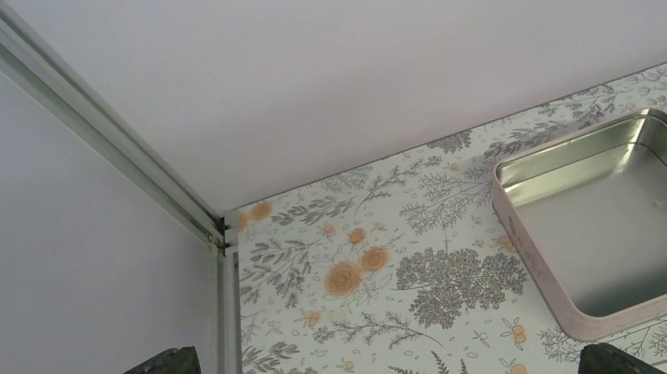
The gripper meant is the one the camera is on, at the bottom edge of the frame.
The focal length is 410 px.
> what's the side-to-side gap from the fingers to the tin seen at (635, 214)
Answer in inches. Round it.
right 10
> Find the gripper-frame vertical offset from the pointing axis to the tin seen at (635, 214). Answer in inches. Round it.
down 4
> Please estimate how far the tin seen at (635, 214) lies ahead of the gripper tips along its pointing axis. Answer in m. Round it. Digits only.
0.30
